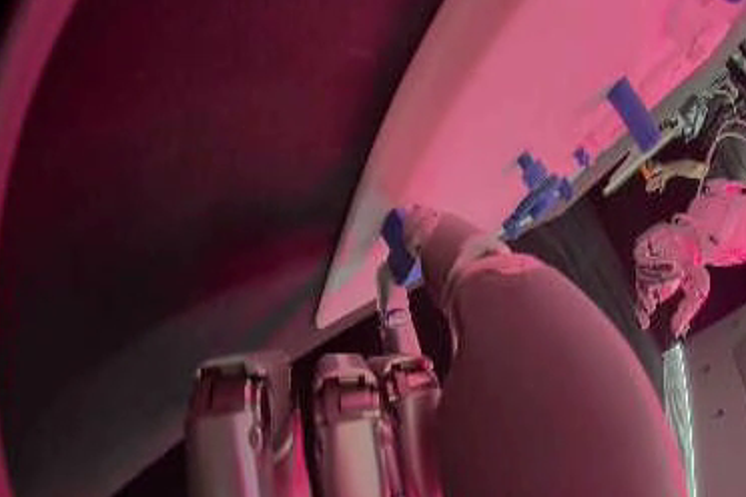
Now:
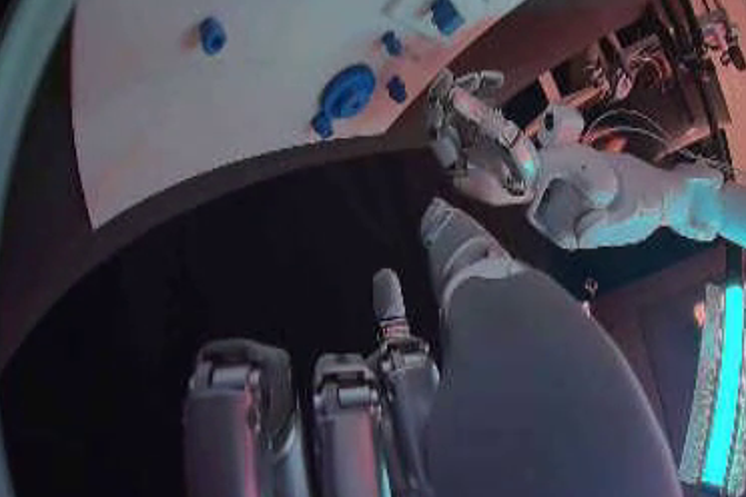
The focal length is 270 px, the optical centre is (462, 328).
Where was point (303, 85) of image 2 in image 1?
[518, 195]
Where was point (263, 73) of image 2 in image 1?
[507, 190]
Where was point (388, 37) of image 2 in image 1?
[580, 150]
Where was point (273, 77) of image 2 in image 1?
[509, 192]
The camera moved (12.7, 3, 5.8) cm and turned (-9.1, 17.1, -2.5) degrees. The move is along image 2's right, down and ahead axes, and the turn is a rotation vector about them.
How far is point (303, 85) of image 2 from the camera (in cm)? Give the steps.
Match in image 1: (518, 195)
Lens distortion: too large to triangulate
Estimated depth ≈ 17.8 cm
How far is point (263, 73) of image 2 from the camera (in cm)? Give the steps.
Match in image 1: (507, 190)
Lens distortion: too large to triangulate
Estimated depth ≈ 13.2 cm
